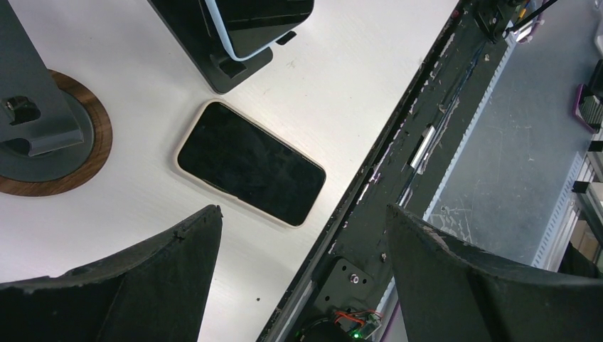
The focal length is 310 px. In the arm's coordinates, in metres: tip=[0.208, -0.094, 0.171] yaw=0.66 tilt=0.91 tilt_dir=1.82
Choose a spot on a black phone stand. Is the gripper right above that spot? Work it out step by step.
Black phone stand: at (183, 13)
Where the gripper would land: (228, 181)
Offset right in the image ≈ -0.035 m
Offset up in the image ≈ 0.145 m
Image right, in the arm's axes = (cos(yaw), sin(yaw)) = (cos(0.66), sin(0.66)) = (0.790, 0.613)
Image up, in the arm's axes = (-sin(yaw), cos(yaw)) = (-0.613, 0.790)
Move = offset right × image right + offset up × image up = -0.035 × (0.790, 0.613) + 0.145 × (-0.613, 0.790) = (-0.117, 0.093) m
Goal = tip + move = (0.208, -0.094) + (-0.117, 0.093) = (0.091, -0.001) m
Length of the move = √((-0.117)² + 0.093²) = 0.149 m
Lined up (within 0.02 m)? 0.149 ≥ 0.02, so no
